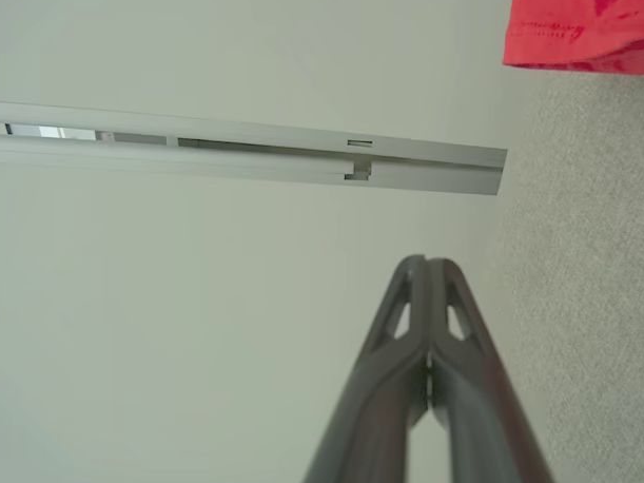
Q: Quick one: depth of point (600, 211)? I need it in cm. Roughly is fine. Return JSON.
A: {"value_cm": 23}
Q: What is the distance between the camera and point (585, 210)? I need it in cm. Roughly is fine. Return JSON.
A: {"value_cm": 25}
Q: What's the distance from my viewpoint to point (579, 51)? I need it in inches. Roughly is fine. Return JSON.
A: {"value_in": 7}
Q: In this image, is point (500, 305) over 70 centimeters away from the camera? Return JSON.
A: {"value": false}
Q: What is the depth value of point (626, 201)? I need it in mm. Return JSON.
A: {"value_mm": 209}
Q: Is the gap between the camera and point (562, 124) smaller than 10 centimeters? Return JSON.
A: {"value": false}
